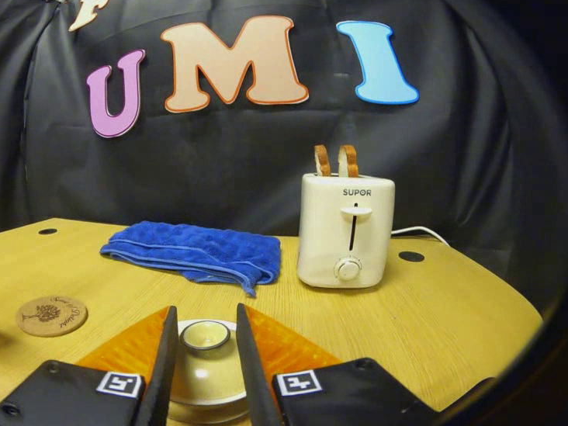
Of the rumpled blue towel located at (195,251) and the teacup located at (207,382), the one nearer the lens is the teacup.
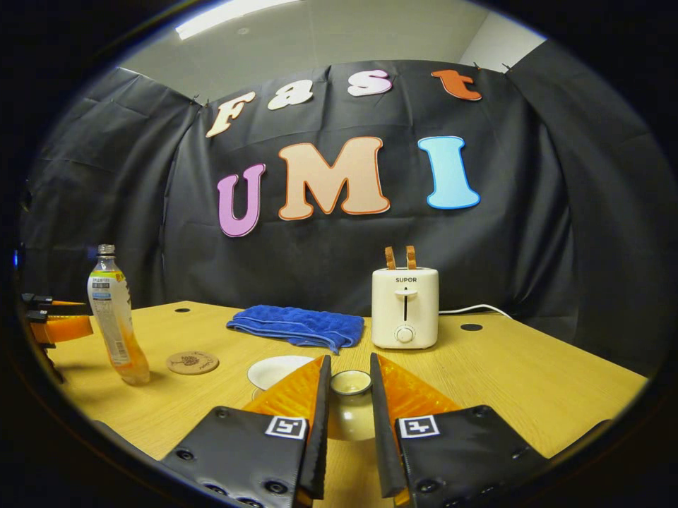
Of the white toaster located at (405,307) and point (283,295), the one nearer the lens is the white toaster located at (405,307).
